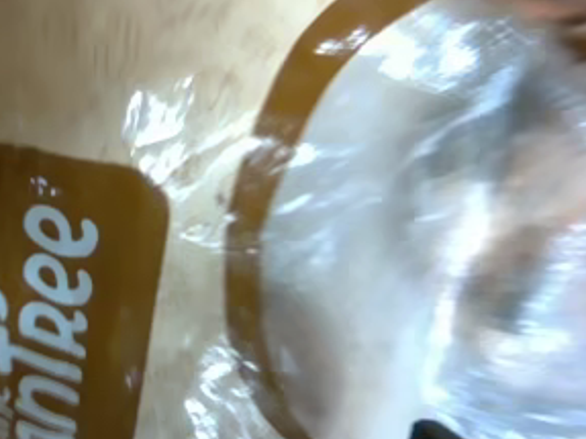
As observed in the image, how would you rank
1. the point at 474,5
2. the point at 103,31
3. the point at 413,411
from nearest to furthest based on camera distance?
1. the point at 103,31
2. the point at 474,5
3. the point at 413,411

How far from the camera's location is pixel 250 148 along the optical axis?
0.104m

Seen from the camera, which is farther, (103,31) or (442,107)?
(442,107)

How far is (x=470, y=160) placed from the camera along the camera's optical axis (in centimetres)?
11.7

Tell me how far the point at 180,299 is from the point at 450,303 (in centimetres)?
4.9

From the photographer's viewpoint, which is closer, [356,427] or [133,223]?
[133,223]

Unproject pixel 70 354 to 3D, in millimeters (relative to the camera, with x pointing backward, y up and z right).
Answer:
(-108, -23, -37)

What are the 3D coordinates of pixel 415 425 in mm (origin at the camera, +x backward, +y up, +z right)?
(-97, -29, 16)

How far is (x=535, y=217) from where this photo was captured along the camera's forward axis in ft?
0.406

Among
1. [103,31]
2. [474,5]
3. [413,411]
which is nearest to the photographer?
[103,31]

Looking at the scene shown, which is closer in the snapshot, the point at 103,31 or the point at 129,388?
the point at 103,31

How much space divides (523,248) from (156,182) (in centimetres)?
6.6

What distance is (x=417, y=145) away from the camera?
0.372 feet

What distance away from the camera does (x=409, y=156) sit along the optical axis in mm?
113

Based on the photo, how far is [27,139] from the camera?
0.301 ft

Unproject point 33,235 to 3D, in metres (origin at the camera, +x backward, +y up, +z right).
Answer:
(-0.096, -0.003, -0.039)

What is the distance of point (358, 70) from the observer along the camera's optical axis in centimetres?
10.6

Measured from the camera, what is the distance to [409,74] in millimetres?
108

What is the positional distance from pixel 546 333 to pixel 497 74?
0.050 metres

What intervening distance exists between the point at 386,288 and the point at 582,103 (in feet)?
0.142

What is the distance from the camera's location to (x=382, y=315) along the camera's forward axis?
4.80 inches

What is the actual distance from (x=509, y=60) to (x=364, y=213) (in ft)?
0.107
